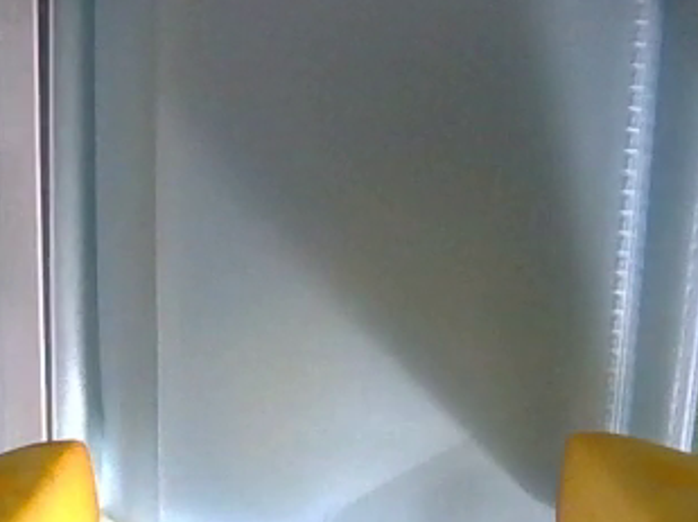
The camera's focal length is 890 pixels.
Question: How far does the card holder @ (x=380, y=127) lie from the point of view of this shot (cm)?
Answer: ~9.4 cm

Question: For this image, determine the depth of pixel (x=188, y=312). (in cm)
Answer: ~10.5 cm

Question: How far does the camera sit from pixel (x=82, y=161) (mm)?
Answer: ~103 mm

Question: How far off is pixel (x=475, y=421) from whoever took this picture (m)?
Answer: ~0.099 m

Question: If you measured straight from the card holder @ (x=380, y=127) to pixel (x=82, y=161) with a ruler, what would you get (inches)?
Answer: ~1.4 in

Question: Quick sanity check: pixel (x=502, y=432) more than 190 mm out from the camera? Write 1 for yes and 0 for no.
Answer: 0

